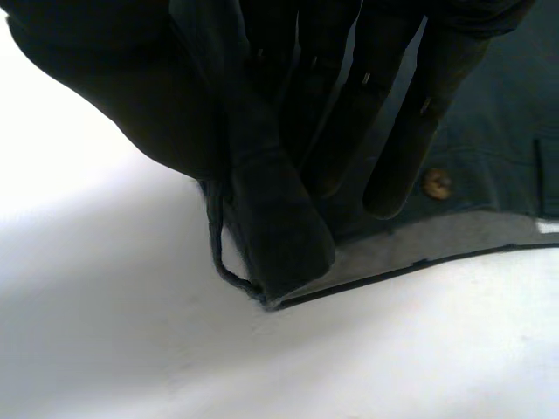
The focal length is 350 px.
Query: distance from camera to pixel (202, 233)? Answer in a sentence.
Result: That's 183 mm.
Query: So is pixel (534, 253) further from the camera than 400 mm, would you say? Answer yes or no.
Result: no
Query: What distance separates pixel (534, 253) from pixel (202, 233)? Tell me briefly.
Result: About 204 mm apart.
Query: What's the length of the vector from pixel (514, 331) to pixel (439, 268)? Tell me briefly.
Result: Around 62 mm, point to point.
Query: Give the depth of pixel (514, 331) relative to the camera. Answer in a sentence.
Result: Its depth is about 204 mm.
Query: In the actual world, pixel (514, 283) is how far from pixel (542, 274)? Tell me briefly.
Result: Looks like 20 mm.
